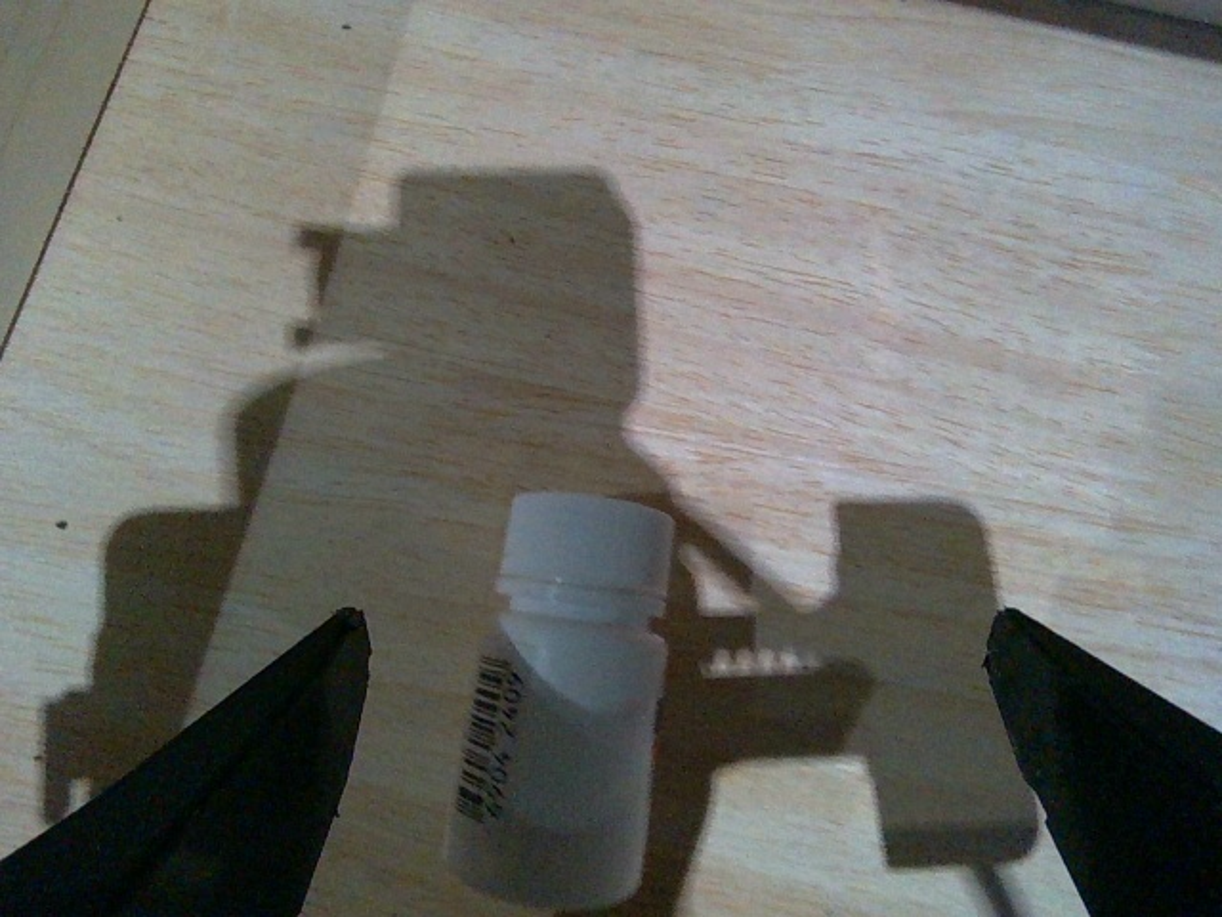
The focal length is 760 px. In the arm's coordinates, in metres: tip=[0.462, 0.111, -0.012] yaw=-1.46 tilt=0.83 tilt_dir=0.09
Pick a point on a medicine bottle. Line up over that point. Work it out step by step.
Medicine bottle: at (560, 728)
Where the gripper would land: (671, 638)
Error right in the picture ≈ -0.014 m
Error up in the picture ≈ -0.011 m
Picture right, in the arm's axes = (cos(yaw), sin(yaw)) = (cos(-1.46), sin(-1.46)) = (0.111, -0.994)
Picture up, in the arm's axes = (-sin(yaw), cos(yaw)) = (0.994, 0.111)
Move = error right × picture right + error up × picture up = -0.014 × (0.111, -0.994) + (-0.011) × (0.994, 0.111) = (-0.012, 0.013) m
Target = tip + move = (0.462, 0.111) + (-0.012, 0.013) = (0.450, 0.124) m
Distance to move = √((-0.012)² + 0.013²) = 0.018 m
Already lined up (within 0.02 m)? 0.018 < 0.02, so yes
